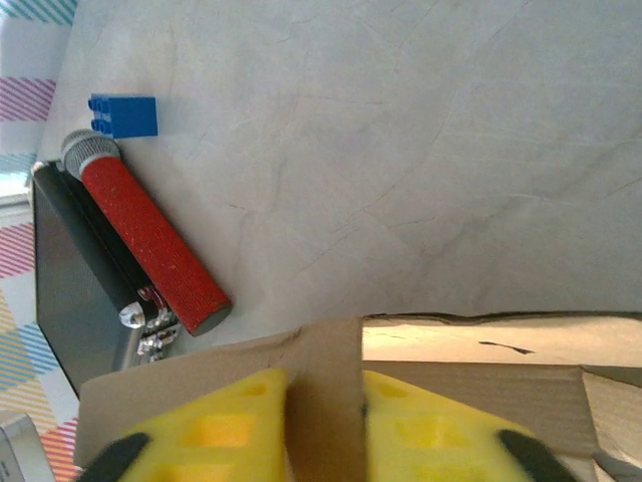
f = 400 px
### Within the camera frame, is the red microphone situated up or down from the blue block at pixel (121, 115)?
down

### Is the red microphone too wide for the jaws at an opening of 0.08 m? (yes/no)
no

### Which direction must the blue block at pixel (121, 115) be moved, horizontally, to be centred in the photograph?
right

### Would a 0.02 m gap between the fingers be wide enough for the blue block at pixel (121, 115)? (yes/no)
no

